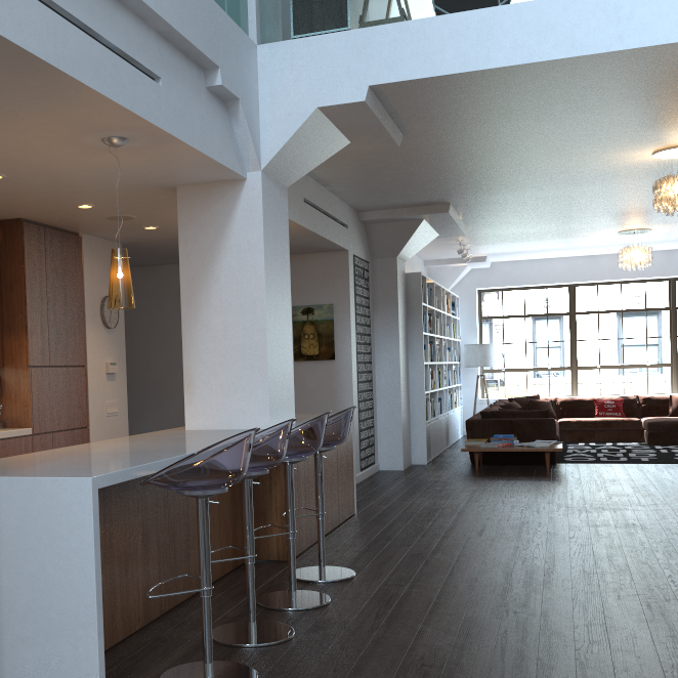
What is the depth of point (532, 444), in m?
10.449
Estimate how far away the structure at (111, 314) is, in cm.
833.1
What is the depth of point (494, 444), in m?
10.597
